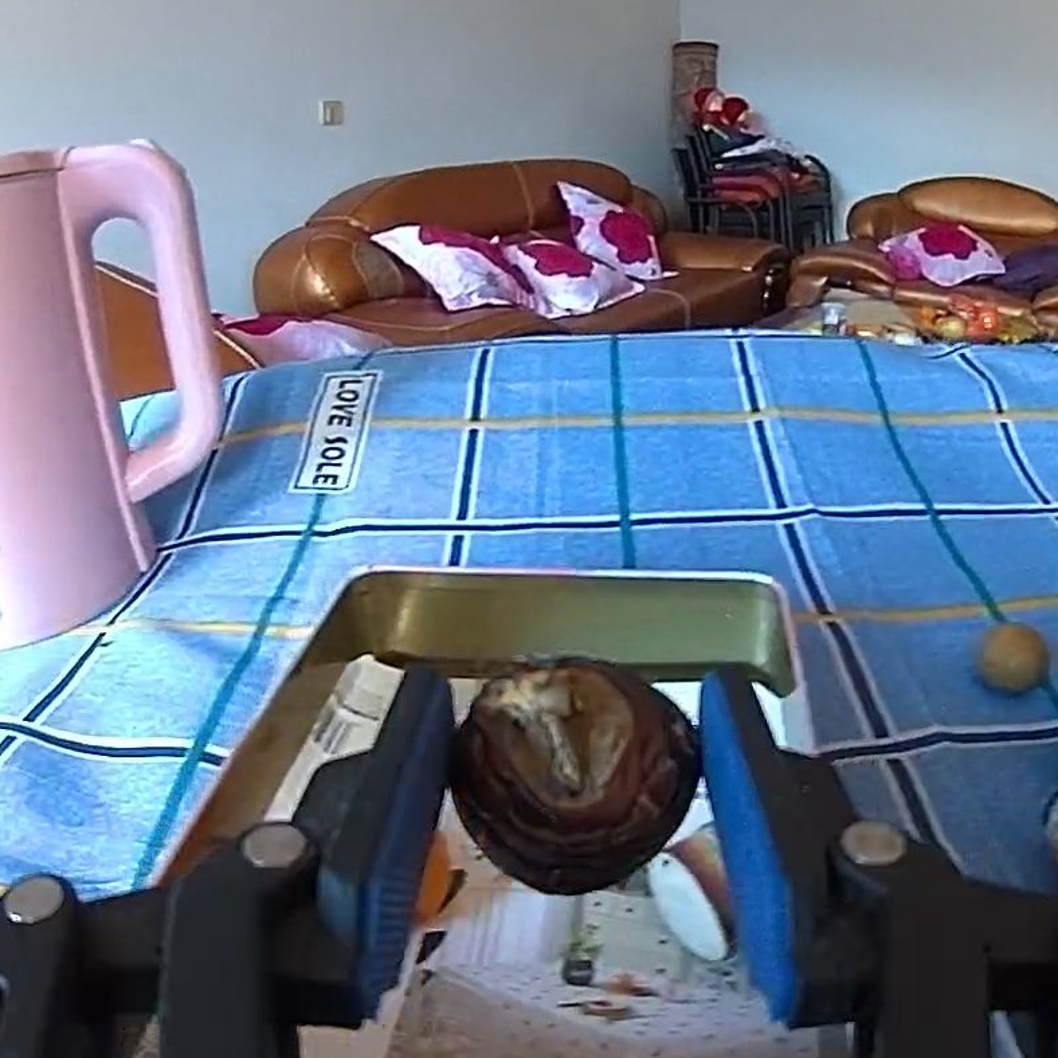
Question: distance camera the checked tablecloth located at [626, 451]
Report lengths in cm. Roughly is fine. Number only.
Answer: 43

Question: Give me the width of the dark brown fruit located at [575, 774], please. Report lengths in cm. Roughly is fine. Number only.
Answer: 3

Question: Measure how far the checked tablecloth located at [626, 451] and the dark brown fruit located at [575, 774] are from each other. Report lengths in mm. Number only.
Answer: 326

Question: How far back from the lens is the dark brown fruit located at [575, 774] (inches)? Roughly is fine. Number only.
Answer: 4

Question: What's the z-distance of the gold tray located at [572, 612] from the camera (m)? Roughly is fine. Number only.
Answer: 0.28

